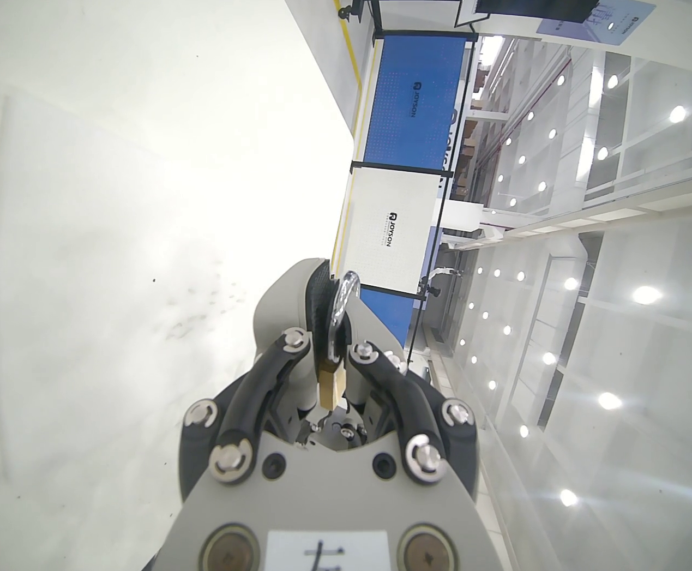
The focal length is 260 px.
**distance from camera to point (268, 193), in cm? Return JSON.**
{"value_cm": 29.8}

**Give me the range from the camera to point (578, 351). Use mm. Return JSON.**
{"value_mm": 3783}

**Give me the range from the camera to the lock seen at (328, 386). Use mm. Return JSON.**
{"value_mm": 121}

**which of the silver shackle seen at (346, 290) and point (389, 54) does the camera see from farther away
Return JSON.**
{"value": "point (389, 54)"}

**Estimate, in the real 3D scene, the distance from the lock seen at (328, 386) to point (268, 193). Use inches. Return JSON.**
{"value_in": 9.8}

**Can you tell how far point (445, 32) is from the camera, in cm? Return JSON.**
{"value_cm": 239.2}

